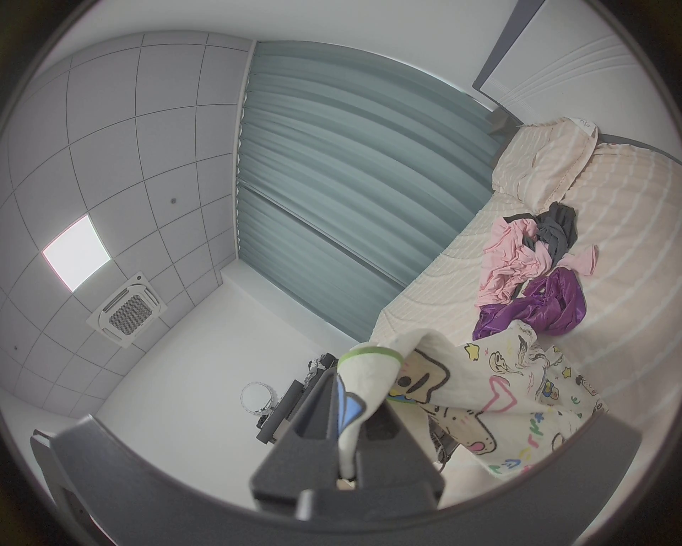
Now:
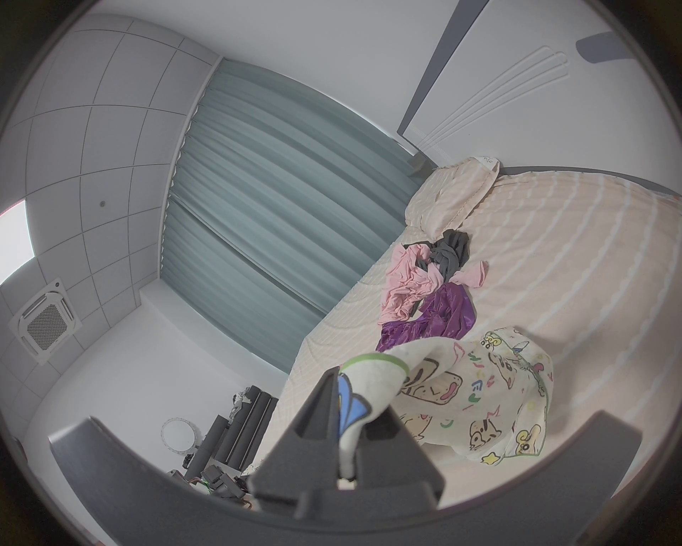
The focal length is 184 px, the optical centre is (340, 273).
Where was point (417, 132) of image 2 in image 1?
[498, 86]
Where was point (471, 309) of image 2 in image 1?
[582, 300]
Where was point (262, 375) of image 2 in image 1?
[338, 344]
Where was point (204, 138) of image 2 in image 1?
[261, 122]
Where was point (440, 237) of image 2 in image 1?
[544, 210]
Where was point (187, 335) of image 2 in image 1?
[268, 308]
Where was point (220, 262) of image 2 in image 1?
[295, 239]
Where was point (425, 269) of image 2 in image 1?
[533, 248]
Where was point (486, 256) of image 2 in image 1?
[596, 239]
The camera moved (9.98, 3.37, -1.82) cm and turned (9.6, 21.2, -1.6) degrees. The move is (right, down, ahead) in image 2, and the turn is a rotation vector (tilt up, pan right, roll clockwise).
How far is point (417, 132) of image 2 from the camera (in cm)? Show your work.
In image 1: (498, 86)
Lens distortion: too large to triangulate
Estimated depth ≈ 78.7 cm
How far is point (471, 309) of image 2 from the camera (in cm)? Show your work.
In image 1: (582, 300)
Lens distortion: too large to triangulate
Estimated depth ≈ 37.4 cm
